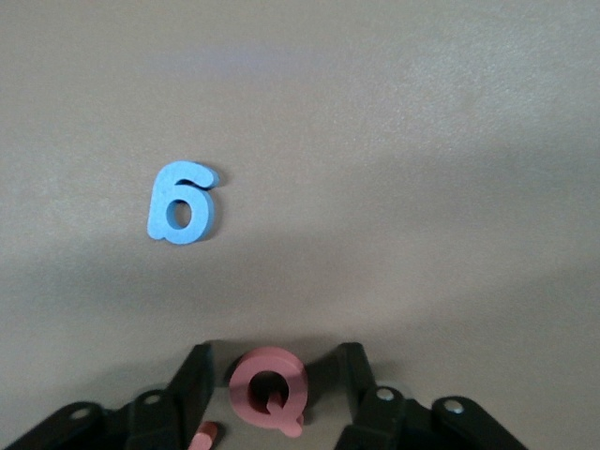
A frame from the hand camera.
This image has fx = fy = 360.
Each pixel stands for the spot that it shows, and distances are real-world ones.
pixel <292, 142> → pixel <296, 187> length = 0.018m
camera-to-pixel <296, 187> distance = 0.147m
dist pixel <64, 315> to pixel <342, 116> = 0.145m
